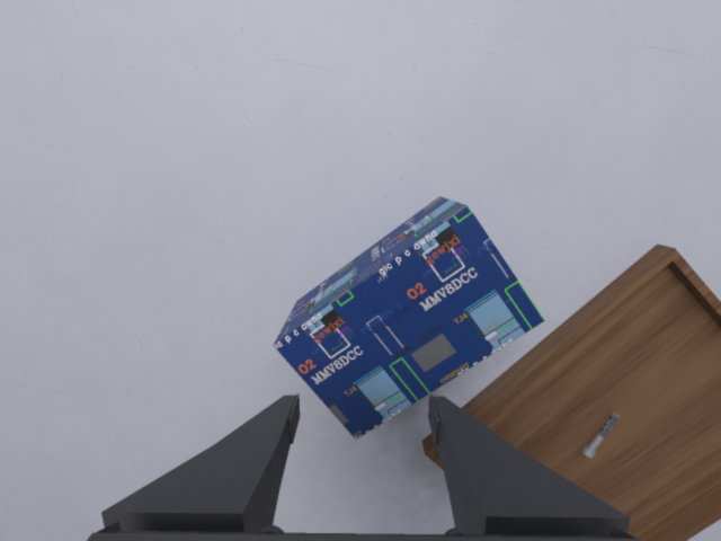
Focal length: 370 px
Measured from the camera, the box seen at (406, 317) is 206 millimetres away.
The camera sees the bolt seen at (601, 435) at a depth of 304 millimetres.
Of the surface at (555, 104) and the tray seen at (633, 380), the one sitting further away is the tray seen at (633, 380).
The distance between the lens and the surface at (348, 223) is 273 millimetres.
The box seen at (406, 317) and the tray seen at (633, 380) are 222 millimetres apart.
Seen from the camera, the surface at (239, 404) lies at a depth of 313 millimetres.
